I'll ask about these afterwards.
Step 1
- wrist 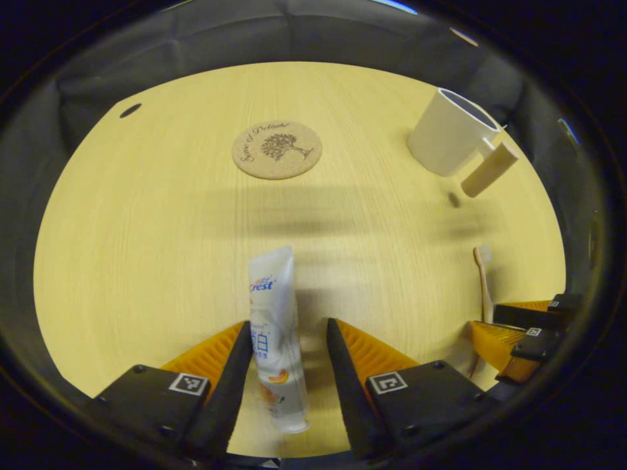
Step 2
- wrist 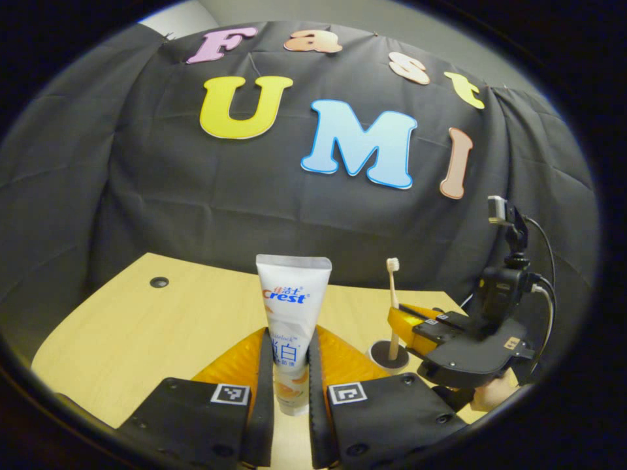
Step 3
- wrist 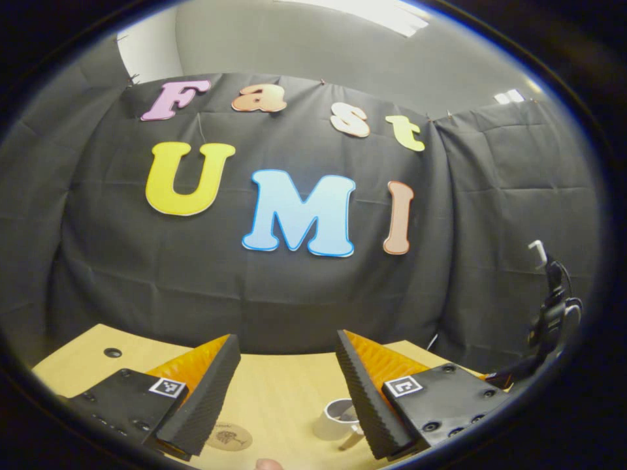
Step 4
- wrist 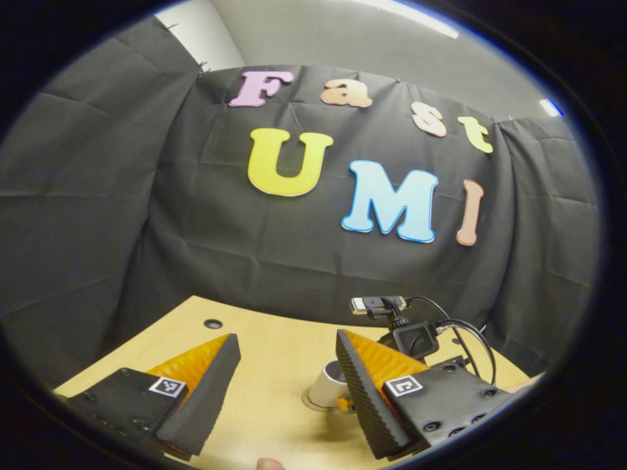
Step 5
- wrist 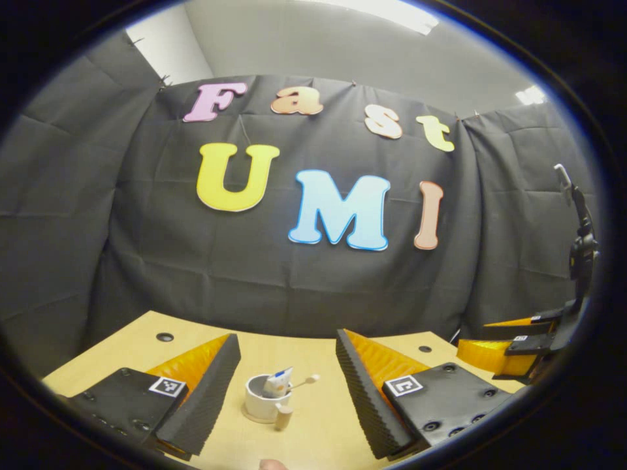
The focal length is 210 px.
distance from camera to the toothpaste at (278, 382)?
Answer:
Approximately 25.9 cm.
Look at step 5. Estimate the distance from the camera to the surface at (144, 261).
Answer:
Around 71.4 cm.
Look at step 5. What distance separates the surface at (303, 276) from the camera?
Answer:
I'd say 82.3 cm.
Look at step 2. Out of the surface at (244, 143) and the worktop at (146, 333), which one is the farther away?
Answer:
I'd go with the surface at (244, 143).
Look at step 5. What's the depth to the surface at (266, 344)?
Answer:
I'd estimate 60.2 cm.
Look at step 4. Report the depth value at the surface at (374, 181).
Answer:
Depth: 85.3 cm.
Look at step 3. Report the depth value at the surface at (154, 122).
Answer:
Close to 62.5 cm.
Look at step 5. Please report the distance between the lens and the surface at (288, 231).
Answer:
I'd estimate 83.1 cm.
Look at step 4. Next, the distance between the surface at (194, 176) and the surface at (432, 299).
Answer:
Best guess: 130.7 cm.
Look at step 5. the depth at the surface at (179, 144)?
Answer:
Depth: 78.2 cm.
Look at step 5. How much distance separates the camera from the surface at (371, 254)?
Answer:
About 86.7 cm from the camera.
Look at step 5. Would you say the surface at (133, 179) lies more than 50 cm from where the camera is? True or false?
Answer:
true
